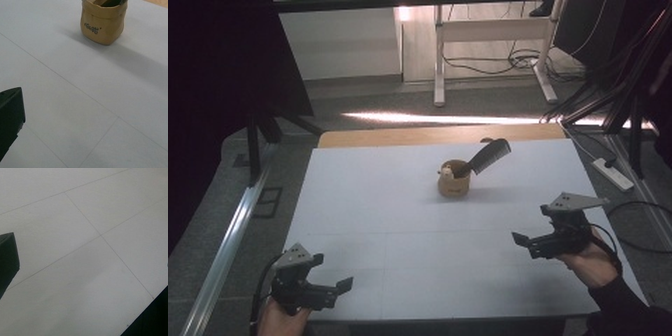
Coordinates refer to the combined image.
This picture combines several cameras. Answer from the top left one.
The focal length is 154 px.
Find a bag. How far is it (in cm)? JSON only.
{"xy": [104, 21], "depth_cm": 25.5}
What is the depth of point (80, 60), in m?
0.281
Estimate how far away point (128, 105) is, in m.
0.226
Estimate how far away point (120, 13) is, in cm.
25.2
